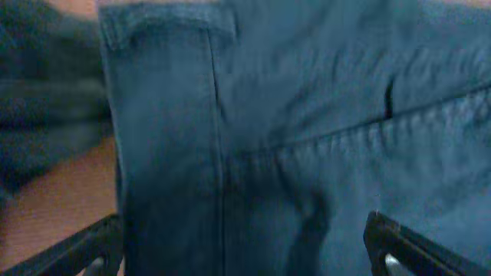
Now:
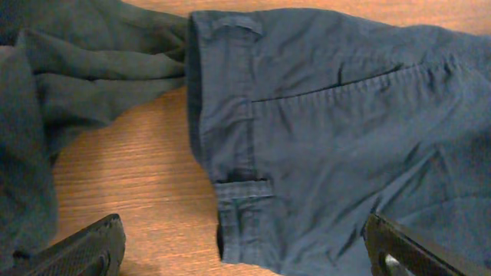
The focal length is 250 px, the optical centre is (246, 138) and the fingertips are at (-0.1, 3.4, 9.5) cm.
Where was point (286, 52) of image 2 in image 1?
[285, 63]
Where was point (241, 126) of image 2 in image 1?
[204, 205]
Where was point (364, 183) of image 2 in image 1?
out of view
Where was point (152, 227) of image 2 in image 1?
out of view
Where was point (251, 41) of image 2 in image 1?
[214, 47]
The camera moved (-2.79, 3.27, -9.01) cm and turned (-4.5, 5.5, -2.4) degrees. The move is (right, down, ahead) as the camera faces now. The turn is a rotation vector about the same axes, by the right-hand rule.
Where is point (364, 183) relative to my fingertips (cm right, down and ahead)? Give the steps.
Match in image 1: out of view, so can't triangulate
Estimated depth ≈ 21.8 cm
Right of the camera = (x - centre x) × depth / focal length = (364 - 246) × 21.8 / 250 = 10.3 cm
Down from the camera = (y - centre y) × depth / focal length = (183 - 138) × 21.8 / 250 = 3.9 cm
From the fingertips = (right, down, depth) - fingertips = (10.3, 3.9, 21.8) - (-0.1, 3.4, 9.5) = (10.4, 0.5, 12.3) cm
Is that point where the fingertips would close? no
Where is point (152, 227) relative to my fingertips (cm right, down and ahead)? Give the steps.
Match in image 1: out of view, so can't triangulate
Estimated depth ≈ 21.9 cm
Right of the camera = (x - centre x) × depth / focal length = (152 - 246) × 21.9 / 250 = -8.2 cm
Down from the camera = (y - centre y) × depth / focal length = (227 - 138) × 21.9 / 250 = 7.8 cm
From the fingertips = (right, down, depth) - fingertips = (-8.2, 7.8, 21.9) - (-0.1, 3.4, 9.5) = (-8.1, 4.4, 12.4) cm
Is that point where the fingertips would close? no
